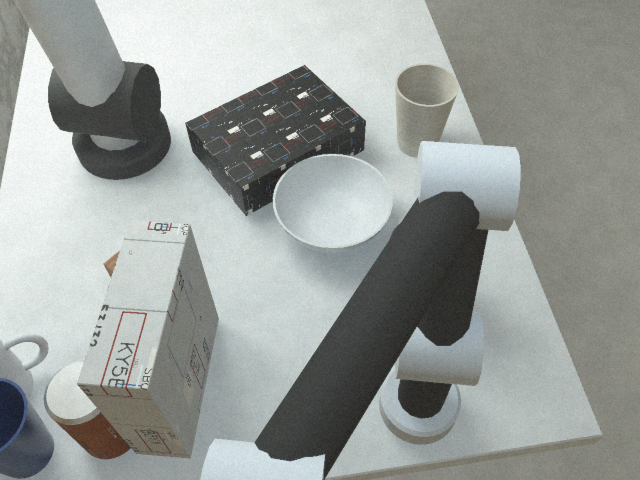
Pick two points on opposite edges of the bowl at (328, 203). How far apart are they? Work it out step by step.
Actual span ≈ 15.8 cm
Endpoints: (273, 203), (392, 203)
Span in pixels = 392 − 273 = 119 px
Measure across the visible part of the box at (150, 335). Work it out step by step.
Actual span ≈ 23.8 cm
Endpoints: (129, 444), (173, 223)
Span in pixels = √((173 − 129)² + (444 − 223)²) = 225 px
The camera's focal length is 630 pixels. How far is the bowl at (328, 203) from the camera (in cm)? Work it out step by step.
Depth = focal length × actual span ÷ span in pixels = 630 × 15.8 ÷ 119 = 83.6 cm
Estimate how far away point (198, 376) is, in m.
0.704
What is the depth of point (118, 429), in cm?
62.8
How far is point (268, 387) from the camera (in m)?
0.740
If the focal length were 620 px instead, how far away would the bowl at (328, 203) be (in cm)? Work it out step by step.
Depth = focal length × actual span ÷ span in pixels = 620 × 15.8 ÷ 119 = 82.3 cm
